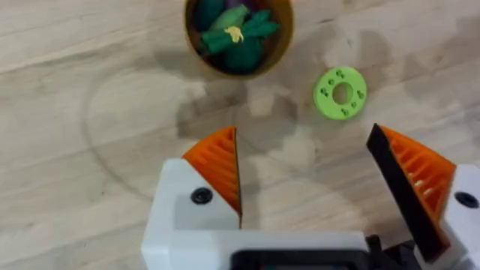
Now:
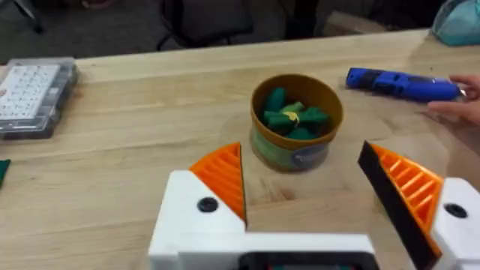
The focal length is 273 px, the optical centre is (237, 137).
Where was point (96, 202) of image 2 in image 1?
[71, 242]
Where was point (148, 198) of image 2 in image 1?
[134, 233]
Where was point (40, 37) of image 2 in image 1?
out of view
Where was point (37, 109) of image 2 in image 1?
out of view
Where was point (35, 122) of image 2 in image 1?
out of view
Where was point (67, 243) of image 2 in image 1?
out of view
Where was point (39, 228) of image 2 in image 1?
out of view
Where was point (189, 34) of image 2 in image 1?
out of view
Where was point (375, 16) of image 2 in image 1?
out of view
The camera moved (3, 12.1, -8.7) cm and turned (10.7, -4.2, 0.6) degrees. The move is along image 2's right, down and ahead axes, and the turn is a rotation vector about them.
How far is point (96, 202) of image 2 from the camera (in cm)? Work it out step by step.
Match in image 1: (71, 242)
Lens distortion: small
Without the rotation = (71, 242) rotated by (-10.7, 4.2, -0.6) degrees = (85, 301)
Parallax in y = 301 − 202 = 99 px
Pixels from centre = 301 − 137 = 164 px
Depth = (focal length × move down − pixels from centre × move ahead) / parallax = (273 × 12.1 − 164 × (-8.7)) / 99 = (3303.3 − (-1426.8)) / 99 = 4730.1 / 99 = 47.8 cm
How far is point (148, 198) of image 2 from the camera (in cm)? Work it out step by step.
Match in image 1: (134, 233)
Lens distortion: small
Without the rotation = (134, 233) rotated by (-10.7, 4.2, -0.6) degrees = (150, 293)
Parallax in y = 293 − 198 = 95 px
Pixels from centre = 293 − 137 = 156 px
Depth = (focal length × move down − pixels from centre × move ahead) / parallax = (273 × 12.1 − 156 × (-8.7)) / 95 = (3303.3 − (-1357.2)) / 95 = 4660.5 / 95 = 49.1 cm
